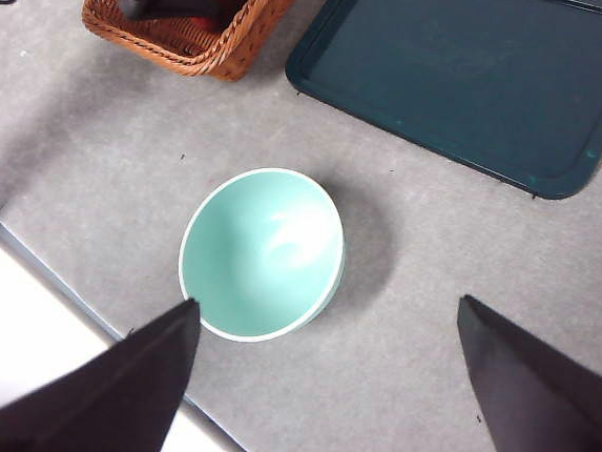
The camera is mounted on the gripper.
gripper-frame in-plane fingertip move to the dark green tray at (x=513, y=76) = Right 14.1 centimetres / up 2.7 centimetres.
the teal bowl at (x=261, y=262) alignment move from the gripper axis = Left 5.4 centimetres / down 11.0 centimetres.
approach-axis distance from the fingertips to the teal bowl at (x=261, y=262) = 22.5 centimetres.
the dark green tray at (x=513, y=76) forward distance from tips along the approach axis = 27.0 centimetres.
